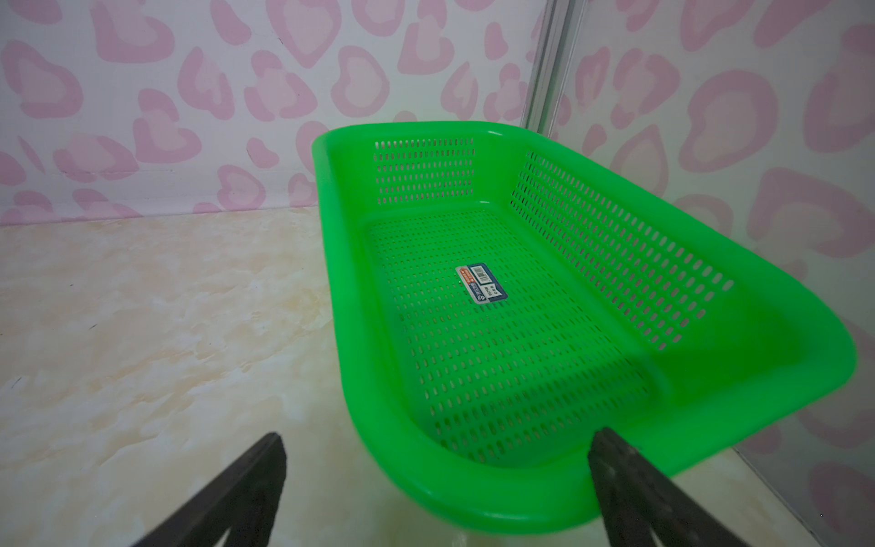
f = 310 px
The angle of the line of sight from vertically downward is 52°.
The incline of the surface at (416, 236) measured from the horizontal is 3°.
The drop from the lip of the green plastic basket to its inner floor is 9 cm.
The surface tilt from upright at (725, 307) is 1°.
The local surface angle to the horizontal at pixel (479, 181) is 84°.
